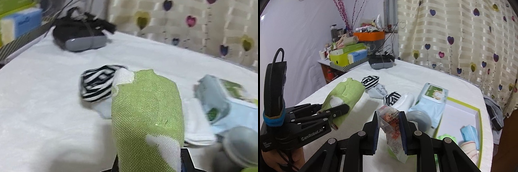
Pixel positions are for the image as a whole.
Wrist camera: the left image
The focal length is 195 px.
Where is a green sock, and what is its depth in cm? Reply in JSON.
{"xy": [148, 130], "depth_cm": 10.2}
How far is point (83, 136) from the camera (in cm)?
25.7
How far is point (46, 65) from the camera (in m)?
0.379
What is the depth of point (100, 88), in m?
0.259
